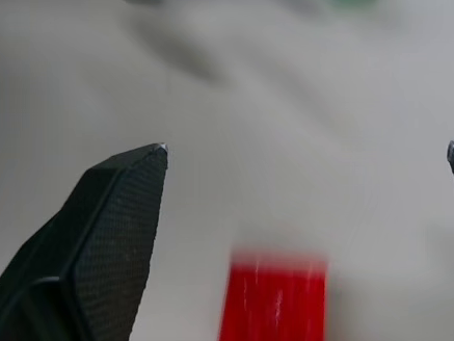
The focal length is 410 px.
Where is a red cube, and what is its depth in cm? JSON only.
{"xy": [272, 317], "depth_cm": 12.9}
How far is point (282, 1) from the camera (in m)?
0.28
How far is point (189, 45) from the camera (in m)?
0.25
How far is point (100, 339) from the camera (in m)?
0.06
